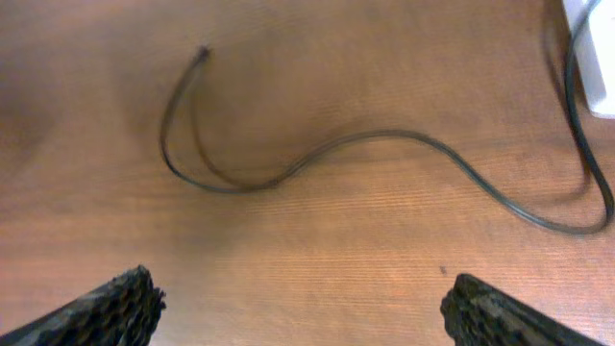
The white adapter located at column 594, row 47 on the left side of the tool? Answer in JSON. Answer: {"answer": false}
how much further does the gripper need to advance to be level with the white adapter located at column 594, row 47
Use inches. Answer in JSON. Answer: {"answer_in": 6.0}
